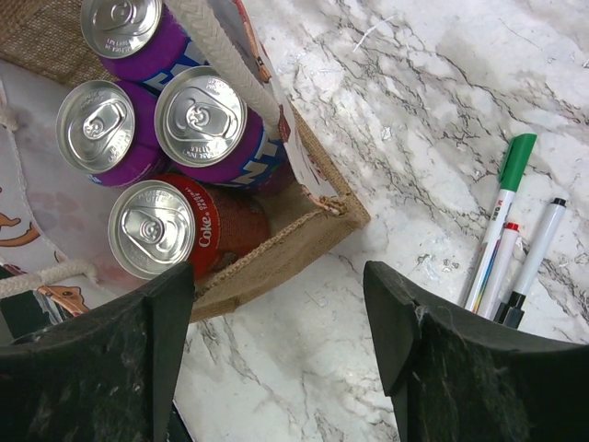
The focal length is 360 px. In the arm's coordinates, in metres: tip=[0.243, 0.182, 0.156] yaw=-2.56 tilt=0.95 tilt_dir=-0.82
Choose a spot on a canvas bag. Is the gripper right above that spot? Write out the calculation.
Canvas bag: at (317, 211)
Going straight down, the gripper lands at: (325, 254)
Offset right in the picture ≈ 0.017 m (measured parallel to the ground, though from here the point appears left of the landing spot)
Offset up in the picture ≈ 0.022 m
Picture right, in the arm's axes = (cos(yaw), sin(yaw)) = (cos(-2.56), sin(-2.56)) = (-0.836, -0.549)
Picture up, in the arm's axes = (-sin(yaw), cos(yaw)) = (0.549, -0.836)
Move = offset right × picture right + offset up × picture up = 0.017 × (-0.836, -0.549) + 0.022 × (0.549, -0.836) = (-0.002, -0.028) m
Goal = tip + move = (0.243, 0.182) + (-0.002, -0.028) = (0.241, 0.154) m
Length of the move = √((-0.002)² + (-0.028)²) = 0.028 m
Lined up (within 0.02 m)? 0.028 ≥ 0.02, so no
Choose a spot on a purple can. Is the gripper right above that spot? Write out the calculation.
Purple can: at (107, 138)
Going straight down, the gripper lands at: (325, 254)
Offset right in the picture ≈ -0.108 m
Offset up in the picture ≈ 0.069 m
Picture right, in the arm's axes = (cos(yaw), sin(yaw)) = (cos(-2.56), sin(-2.56)) = (-0.836, -0.549)
Picture up, in the arm's axes = (-sin(yaw), cos(yaw)) = (0.549, -0.836)
Move = offset right × picture right + offset up × picture up = -0.108 × (-0.836, -0.549) + 0.069 × (0.549, -0.836) = (0.128, 0.002) m
Goal = tip + move = (0.243, 0.182) + (0.128, 0.002) = (0.371, 0.184) m
Length of the move = √(0.128² + 0.002²) = 0.128 m
Lined up (within 0.02 m)? 0.128 ≥ 0.02, so no
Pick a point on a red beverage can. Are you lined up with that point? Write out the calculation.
Red beverage can: at (167, 221)
Going straight down, the gripper lands at: (325, 254)
Offset right in the picture ≈ -0.069 m
Offset up in the picture ≈ 0.022 m
Picture right, in the arm's axes = (cos(yaw), sin(yaw)) = (cos(-2.56), sin(-2.56)) = (-0.836, -0.549)
Picture up, in the arm's axes = (-sin(yaw), cos(yaw)) = (0.549, -0.836)
Move = offset right × picture right + offset up × picture up = -0.069 × (-0.836, -0.549) + 0.022 × (0.549, -0.836) = (0.070, 0.019) m
Goal = tip + move = (0.243, 0.182) + (0.070, 0.019) = (0.313, 0.201) m
Length of the move = √(0.070² + 0.019²) = 0.073 m
Lined up (within 0.02 m)? 0.073 ≥ 0.02, so no
